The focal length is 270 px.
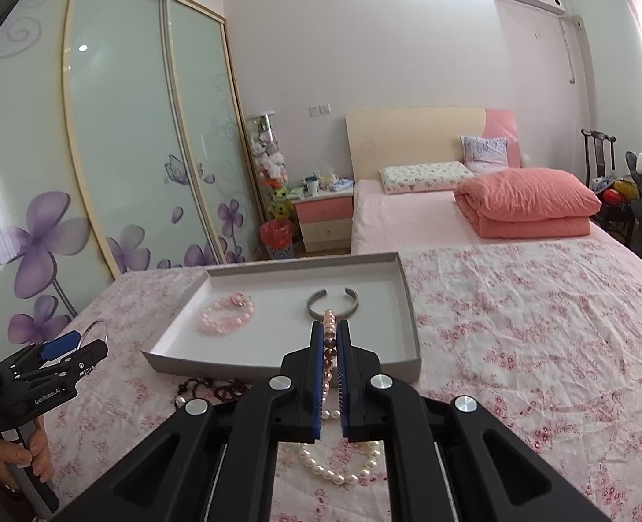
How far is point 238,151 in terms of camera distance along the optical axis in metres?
2.076

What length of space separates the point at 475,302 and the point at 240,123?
7.671 feet

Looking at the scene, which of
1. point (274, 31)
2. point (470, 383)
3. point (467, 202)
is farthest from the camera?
point (274, 31)

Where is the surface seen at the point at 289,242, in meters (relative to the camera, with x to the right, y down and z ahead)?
(-0.246, -0.143, 2.142)

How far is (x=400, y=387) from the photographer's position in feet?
0.225

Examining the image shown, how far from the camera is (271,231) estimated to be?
208.5cm

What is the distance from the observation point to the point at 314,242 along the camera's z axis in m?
2.173

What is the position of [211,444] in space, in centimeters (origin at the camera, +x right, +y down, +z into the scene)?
(-3.0, 5.0, 5.7)

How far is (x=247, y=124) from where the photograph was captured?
6.490 feet

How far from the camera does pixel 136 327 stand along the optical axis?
0.388 meters

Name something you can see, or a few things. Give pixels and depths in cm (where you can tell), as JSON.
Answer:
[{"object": "nightstand", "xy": [324, 222], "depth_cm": 207.4}, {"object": "silver cuff", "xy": [315, 305], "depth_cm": 36.2}, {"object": "tray", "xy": [272, 341], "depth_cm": 31.7}, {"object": "white pearl bracelet", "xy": [340, 468]}, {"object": "pink pearl bracelet", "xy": [329, 349]}, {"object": "orange quilt", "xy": [525, 204], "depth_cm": 88.5}]

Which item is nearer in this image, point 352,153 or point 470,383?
point 470,383

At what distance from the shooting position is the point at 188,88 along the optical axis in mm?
1370

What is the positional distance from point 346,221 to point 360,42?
1518 mm

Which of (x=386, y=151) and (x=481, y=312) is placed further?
(x=386, y=151)

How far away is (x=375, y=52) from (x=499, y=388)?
2.353 meters

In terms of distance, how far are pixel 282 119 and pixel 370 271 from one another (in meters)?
2.112

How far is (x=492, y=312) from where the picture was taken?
278mm
